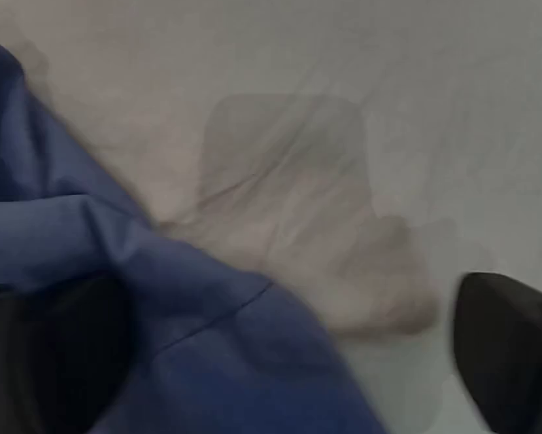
Relative to the camera, is point 156,71 nearer than point 525,38? True or false? true
how far away is point 333,30 from the camera in this shot
Tell me briefly. 11.5 cm.
Depth reading at point 442,70? Answer in a sentence. That's 12.3 cm.
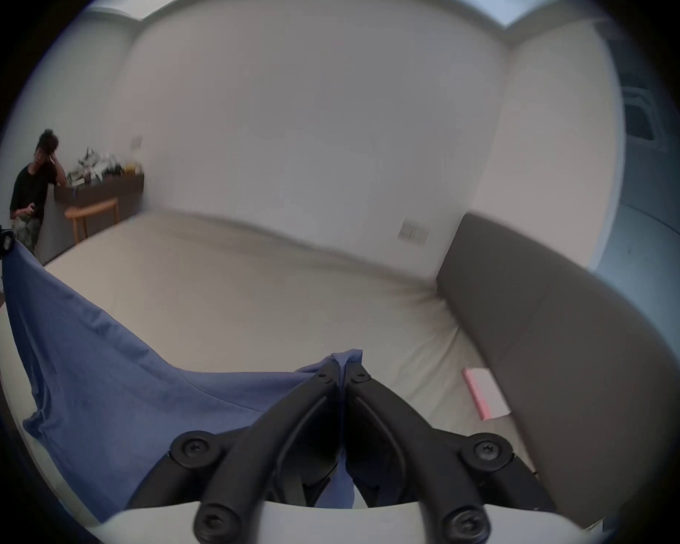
Relative to the camera, is point 441,238 nearer than point 317,92? True or false? false
how far away is point 337,184 from the camera in this shot
Tell me briefly. 108.0 cm.
Depth reading at point 282,270? Answer in a sentence. That's 86.9 cm.
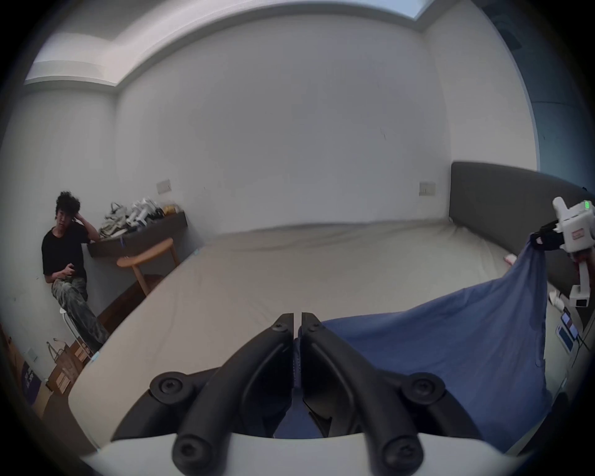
how far away is point 403,234 from the camera in this shot
Tell me briefly. 100.0 cm.
Depth reading at point 410,144? Answer in a sentence. That's 102.1 cm.
